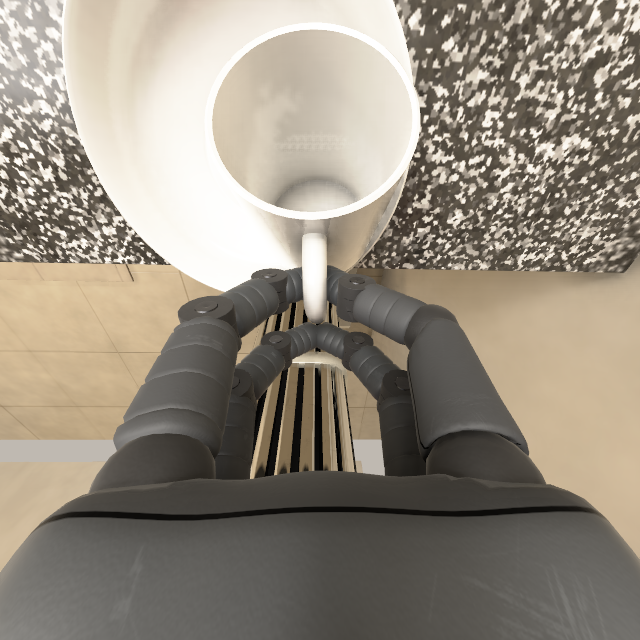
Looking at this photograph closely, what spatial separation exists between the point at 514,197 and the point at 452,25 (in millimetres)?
143

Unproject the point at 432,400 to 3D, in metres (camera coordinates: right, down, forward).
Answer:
(0.025, 0.018, 0.054)

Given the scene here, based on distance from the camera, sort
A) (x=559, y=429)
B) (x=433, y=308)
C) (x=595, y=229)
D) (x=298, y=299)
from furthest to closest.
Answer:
(x=559, y=429) → (x=595, y=229) → (x=298, y=299) → (x=433, y=308)

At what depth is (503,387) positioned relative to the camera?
44.7cm

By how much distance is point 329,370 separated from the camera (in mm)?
547

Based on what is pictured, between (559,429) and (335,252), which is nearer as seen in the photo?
(335,252)

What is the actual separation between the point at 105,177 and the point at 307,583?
0.246 metres

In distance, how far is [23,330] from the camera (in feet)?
4.665

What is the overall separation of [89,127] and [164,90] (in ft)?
0.189

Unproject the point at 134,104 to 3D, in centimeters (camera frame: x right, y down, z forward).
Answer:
(-13.2, -15.4, 17.1)

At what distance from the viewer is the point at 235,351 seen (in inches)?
2.90

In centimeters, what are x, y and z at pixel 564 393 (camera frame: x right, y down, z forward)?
(34.6, 10.4, 33.9)

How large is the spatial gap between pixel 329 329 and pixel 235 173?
0.305ft

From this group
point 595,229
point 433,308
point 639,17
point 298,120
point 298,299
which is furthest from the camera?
point 595,229

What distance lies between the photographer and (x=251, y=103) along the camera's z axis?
0.116 meters

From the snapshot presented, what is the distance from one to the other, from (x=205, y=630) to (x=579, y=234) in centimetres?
38.0

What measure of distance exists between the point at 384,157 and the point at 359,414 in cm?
200.0

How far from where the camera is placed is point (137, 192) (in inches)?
7.42

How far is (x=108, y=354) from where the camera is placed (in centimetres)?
153.5

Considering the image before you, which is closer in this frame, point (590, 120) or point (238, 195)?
point (238, 195)

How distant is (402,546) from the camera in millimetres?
26

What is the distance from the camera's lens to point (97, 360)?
1.562 meters
